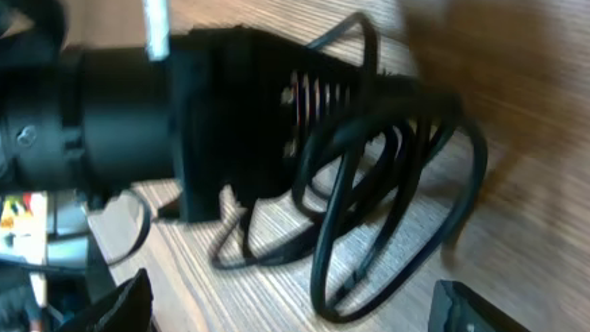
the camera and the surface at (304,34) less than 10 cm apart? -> No.
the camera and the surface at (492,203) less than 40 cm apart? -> Yes.
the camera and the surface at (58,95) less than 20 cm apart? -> Yes.
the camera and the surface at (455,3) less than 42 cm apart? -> Yes.
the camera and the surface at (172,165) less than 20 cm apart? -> Yes.
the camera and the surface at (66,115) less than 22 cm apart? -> Yes.
